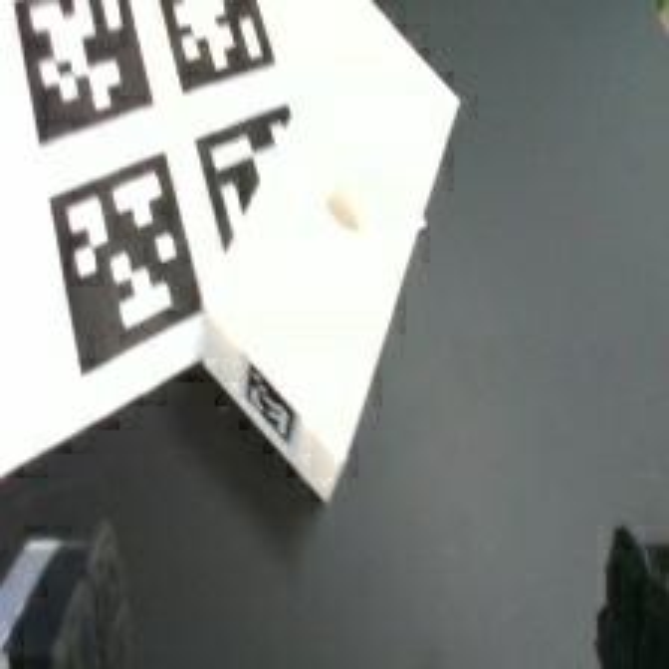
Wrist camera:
depth of the surface at [255, 527]
Answer in cm. Round it. around 18 centimetres
Distance between the surface at [255, 527] and the surface at [282, 40] please
Answer in cm. Round it. around 14 centimetres
What's the distance to the surface at [73, 389] from the camera position in cm? Round it. around 18 centimetres
which of the surface at [64, 318] and the surface at [622, 353] does the camera see from farther away the surface at [622, 353]
Report the depth value at the surface at [589, 52]. Answer in cm. Round it. around 31 centimetres
